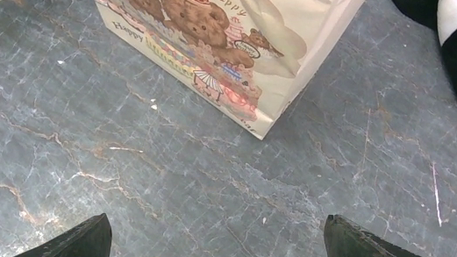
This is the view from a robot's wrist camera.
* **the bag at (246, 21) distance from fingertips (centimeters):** 14
